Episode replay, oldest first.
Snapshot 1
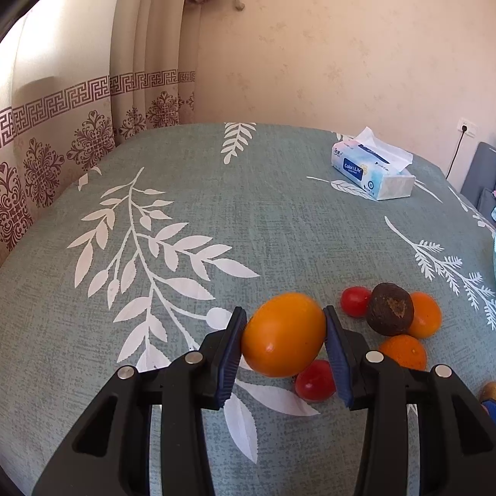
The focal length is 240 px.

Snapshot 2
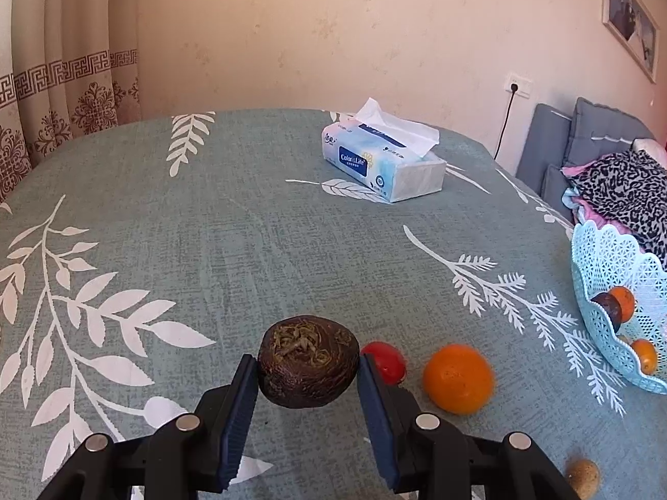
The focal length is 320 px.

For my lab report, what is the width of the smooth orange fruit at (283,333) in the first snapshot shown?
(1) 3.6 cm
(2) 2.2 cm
1
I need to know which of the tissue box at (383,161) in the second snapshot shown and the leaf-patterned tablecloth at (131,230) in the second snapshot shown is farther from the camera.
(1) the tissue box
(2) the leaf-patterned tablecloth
1
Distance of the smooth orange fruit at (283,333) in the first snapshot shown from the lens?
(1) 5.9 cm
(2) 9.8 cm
2
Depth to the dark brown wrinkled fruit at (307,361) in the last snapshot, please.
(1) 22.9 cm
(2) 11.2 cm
2
